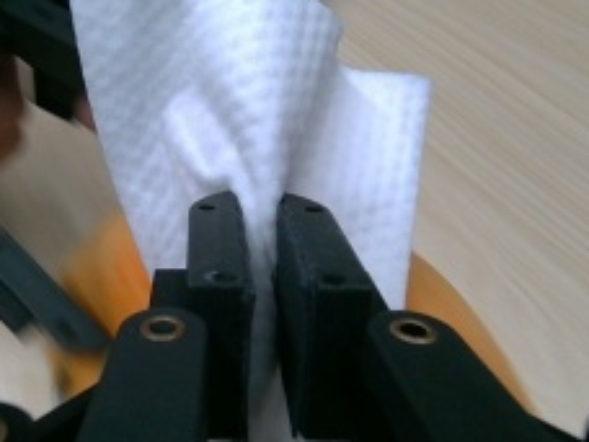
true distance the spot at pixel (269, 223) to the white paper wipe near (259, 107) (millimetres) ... 23
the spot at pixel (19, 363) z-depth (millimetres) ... 214
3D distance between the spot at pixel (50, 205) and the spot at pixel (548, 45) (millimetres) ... 302
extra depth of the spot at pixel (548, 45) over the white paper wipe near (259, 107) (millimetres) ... 252
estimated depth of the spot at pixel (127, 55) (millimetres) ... 116
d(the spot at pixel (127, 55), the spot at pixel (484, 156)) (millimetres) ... 226
